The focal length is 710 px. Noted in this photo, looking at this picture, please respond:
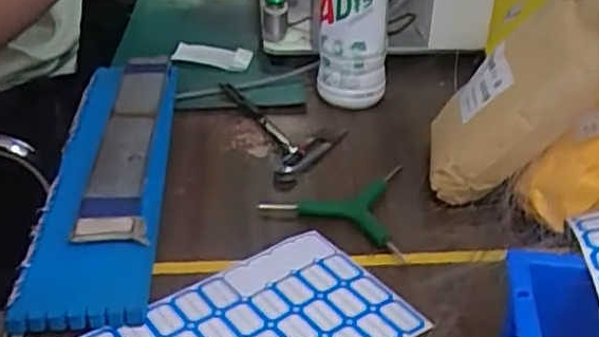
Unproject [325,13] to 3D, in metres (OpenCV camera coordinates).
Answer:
(0.026, -0.154, 0.700)

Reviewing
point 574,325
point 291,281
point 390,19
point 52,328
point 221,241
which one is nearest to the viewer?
point 574,325

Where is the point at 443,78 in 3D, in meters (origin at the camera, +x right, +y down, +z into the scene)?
(0.155, -0.097, 0.760)

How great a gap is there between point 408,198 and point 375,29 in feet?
0.571

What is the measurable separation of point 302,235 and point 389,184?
0.309 ft

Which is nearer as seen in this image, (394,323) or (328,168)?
(394,323)

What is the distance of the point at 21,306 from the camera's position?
0.433 m

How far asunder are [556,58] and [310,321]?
246mm

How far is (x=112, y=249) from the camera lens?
0.482 metres

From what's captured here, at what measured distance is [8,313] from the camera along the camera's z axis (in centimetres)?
43.0

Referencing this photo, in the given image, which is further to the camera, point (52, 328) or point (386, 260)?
point (386, 260)

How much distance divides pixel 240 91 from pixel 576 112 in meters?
0.340

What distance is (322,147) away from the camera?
0.627 m

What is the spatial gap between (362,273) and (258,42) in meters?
0.457

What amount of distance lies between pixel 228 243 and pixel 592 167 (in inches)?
10.50

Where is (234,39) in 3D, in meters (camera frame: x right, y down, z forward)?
(-0.073, -0.143, 0.784)

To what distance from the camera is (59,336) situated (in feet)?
1.406

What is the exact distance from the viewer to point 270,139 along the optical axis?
632 mm

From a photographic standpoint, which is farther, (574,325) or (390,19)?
(390,19)

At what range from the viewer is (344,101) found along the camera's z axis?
0.694 metres

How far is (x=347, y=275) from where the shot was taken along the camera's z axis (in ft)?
1.569

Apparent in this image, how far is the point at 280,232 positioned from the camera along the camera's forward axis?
1.693 ft

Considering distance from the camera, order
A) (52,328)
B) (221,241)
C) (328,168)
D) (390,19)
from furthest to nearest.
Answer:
(390,19) → (328,168) → (221,241) → (52,328)
